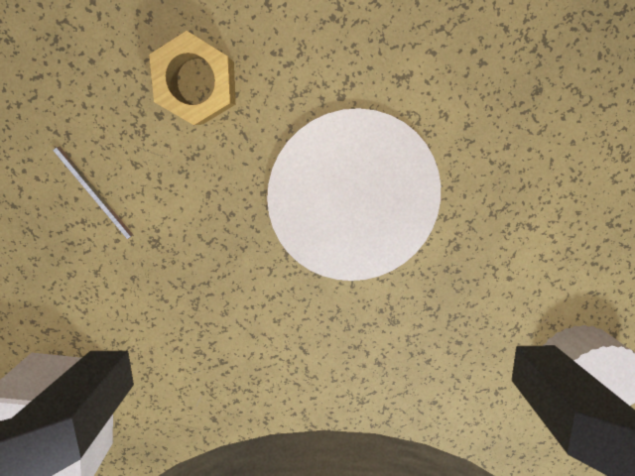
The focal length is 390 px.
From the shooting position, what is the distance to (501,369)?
0.23 m

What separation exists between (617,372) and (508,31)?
18.6 cm

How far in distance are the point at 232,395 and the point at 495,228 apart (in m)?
0.18

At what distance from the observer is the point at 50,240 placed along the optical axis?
0.20 meters

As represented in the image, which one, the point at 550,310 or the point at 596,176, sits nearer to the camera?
the point at 596,176

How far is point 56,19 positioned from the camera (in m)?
0.17

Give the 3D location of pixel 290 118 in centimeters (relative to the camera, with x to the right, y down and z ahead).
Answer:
(-1.3, -5.7, 18.8)

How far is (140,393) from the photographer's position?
22.9 centimetres

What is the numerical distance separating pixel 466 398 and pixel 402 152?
156mm

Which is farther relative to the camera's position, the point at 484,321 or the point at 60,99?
the point at 484,321

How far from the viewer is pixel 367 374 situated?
23.2 cm

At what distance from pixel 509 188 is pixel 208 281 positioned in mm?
165

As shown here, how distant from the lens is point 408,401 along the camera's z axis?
0.783 feet

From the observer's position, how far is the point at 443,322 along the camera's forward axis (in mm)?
224

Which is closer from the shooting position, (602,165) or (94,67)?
(94,67)

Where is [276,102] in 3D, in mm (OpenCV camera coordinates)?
(-19, -64, 186)

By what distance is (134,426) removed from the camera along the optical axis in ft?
0.77
